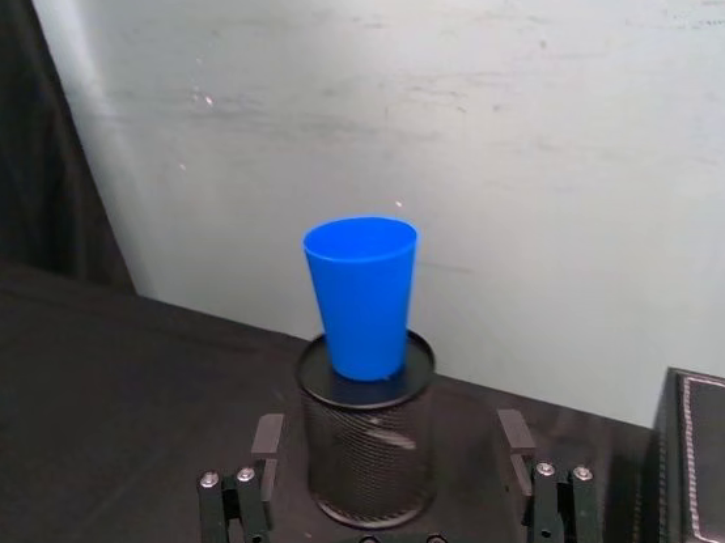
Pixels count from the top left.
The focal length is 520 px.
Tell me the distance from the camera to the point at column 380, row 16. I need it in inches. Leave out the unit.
25.1
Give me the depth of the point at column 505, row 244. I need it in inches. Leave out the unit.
27.4
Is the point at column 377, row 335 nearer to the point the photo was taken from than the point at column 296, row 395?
yes
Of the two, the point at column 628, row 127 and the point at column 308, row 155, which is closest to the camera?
point at column 628, row 127
